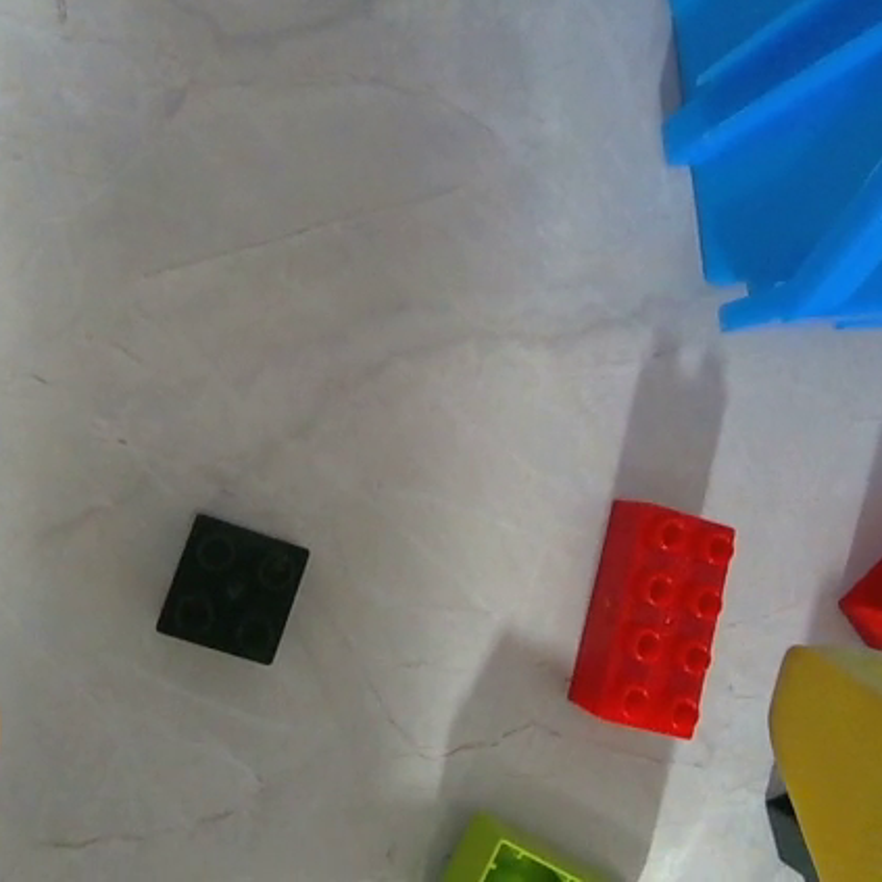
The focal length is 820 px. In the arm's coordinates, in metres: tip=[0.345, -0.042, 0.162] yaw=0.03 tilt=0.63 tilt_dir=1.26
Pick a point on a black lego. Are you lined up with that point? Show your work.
Black lego: pixel (234, 591)
Where the gripper would land if it went straight down: (261, 584)
Offset right in the picture ≈ -0.007 m
Offset up in the picture ≈ -0.002 m
Picture right, in the arm's axes = (cos(yaw), sin(yaw)) = (cos(0.03), sin(0.03)) = (1.000, 0.030)
Picture up, in the arm's axes = (-sin(yaw), cos(yaw)) = (-0.030, 1.000)
Move = offset right * picture right + offset up * picture up = -0.007 * (1.000, 0.030) + (-0.002) * (-0.030, 1.000) = (-0.007, -0.002) m
Goal = tip + move = (0.345, -0.042) + (-0.007, -0.002) = (0.338, -0.044) m
Length of the move = sqrt((-0.007)^2 + (-0.002)^2) = 0.007 m
Lined up (within 0.02 m)? 0.007 < 0.02, so yes
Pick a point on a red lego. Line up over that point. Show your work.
Red lego: pixel (651, 620)
Where the gripper would land if it went straight down: (261, 584)
Offset right in the picture ≈ 0.111 m
Offset up in the picture ≈ -0.013 m
Picture right, in the arm's axes = (cos(yaw), sin(yaw)) = (cos(0.03), sin(0.03)) = (1.000, 0.030)
Picture up, in the arm's axes = (-sin(yaw), cos(yaw)) = (-0.030, 1.000)
Move = offset right * picture right + offset up * picture up = 0.111 * (1.000, 0.030) + (-0.013) * (-0.030, 1.000) = (0.111, -0.010) m
Goal = tip + move = (0.345, -0.042) + (0.111, -0.010) = (0.456, -0.052) m
Length of the move = sqrt(0.111^2 + (-0.010)^2) = 0.111 m
Lined up before the move (within 0.02 m)? 0.111 >= 0.02, so no
